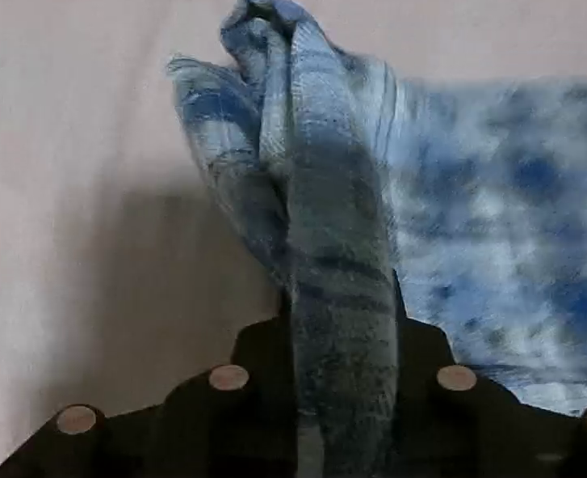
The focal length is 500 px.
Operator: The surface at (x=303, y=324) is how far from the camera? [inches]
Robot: 3.7 inches
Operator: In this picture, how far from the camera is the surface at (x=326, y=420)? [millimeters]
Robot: 83 millimeters
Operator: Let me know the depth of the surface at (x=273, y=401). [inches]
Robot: 3.3 inches
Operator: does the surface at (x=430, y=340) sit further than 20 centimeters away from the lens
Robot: no
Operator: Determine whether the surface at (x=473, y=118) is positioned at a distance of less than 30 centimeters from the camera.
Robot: yes
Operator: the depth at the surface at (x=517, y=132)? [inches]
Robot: 7.4 inches
